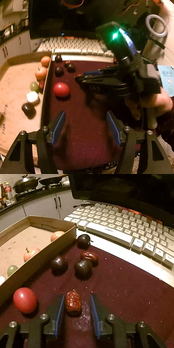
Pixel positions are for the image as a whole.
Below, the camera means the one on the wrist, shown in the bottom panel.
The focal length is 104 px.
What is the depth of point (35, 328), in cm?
6.2
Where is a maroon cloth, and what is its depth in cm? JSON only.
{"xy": [120, 303], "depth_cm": 12.3}
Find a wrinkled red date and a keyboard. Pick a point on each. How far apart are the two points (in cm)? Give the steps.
Wrinkled red date: at (73, 303), depth ≈ 11.4 cm
Keyboard: at (128, 231), depth ≈ 18.5 cm
Offset across the image ≈ 16.4 cm
Depth offset = 18.5 - 11.4 = 7.1 cm
Straight-line distance = √(offset across the image² + depth offset²) = √(16.4² + 7.1²) = 17.9 cm
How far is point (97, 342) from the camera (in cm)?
9.5
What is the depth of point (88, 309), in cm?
12.4
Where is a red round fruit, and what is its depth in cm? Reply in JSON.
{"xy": [25, 302], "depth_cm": 10.7}
